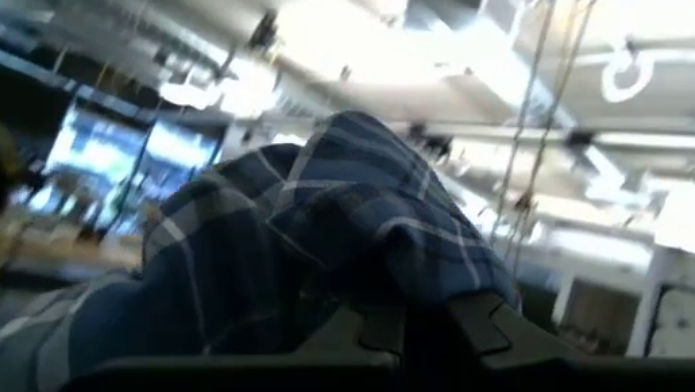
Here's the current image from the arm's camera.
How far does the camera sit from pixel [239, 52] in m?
4.2 meters
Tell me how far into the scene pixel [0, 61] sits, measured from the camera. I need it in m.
3.9 meters
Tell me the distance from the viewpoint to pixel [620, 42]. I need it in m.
2.6 meters
